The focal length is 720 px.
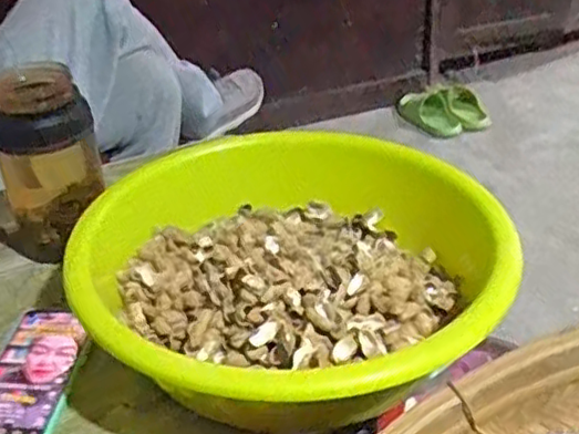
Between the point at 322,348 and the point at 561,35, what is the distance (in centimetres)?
233.4

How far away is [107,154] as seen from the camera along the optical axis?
1226 mm

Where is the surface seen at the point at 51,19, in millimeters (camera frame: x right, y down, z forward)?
(-352, -293, 1044)

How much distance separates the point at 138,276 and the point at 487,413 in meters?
0.298

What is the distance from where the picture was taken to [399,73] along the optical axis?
2.298 metres

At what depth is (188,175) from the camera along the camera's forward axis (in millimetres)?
678

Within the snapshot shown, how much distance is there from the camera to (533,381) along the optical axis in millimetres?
420

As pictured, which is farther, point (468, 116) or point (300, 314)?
point (468, 116)

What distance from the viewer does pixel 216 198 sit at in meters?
0.698

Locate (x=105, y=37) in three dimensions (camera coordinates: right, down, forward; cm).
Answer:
(-28.5, -28.0, 110.2)

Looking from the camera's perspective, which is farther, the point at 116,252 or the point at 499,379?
the point at 116,252

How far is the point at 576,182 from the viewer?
1.956 metres

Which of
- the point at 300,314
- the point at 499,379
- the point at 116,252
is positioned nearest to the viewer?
the point at 499,379

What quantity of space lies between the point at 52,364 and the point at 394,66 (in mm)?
1873

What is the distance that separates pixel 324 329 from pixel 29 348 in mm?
274

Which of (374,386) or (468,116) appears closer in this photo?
(374,386)

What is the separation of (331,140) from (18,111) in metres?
0.300

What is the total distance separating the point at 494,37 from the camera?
242.7cm

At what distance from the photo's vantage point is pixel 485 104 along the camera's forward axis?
219.4cm

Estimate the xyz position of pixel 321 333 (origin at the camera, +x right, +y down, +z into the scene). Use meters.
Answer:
(0.022, 0.080, 0.496)

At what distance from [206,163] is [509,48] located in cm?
202.3

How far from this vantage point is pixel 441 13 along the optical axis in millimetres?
2269

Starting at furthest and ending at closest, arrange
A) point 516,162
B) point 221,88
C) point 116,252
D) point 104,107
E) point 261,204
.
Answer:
point 516,162
point 221,88
point 104,107
point 261,204
point 116,252
